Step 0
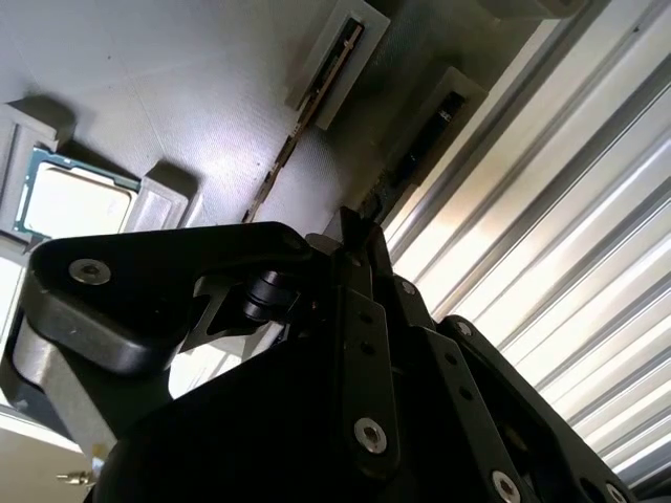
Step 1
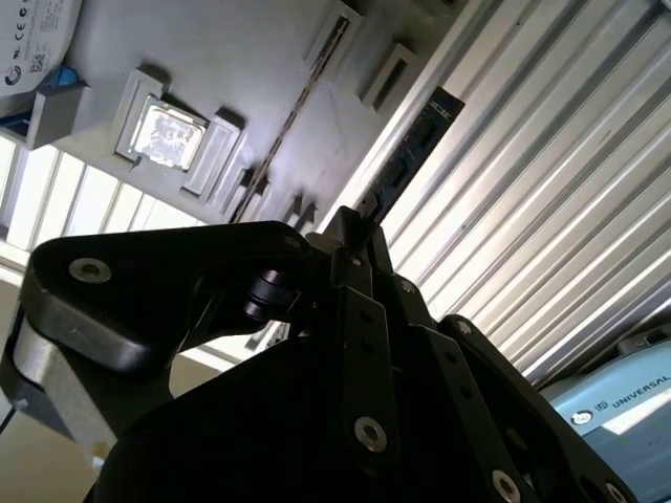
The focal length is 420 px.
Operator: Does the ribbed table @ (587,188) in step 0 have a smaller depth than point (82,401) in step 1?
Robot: no
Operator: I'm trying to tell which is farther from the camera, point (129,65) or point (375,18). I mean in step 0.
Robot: point (129,65)
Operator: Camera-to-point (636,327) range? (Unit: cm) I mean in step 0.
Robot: about 20.2 cm
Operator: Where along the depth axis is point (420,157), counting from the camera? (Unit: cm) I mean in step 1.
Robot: about 13.4 cm
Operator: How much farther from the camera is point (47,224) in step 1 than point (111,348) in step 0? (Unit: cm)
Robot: 21.7 cm
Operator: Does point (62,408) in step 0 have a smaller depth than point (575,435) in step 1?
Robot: yes
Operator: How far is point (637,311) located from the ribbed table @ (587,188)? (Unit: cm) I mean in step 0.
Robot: about 7.6 cm
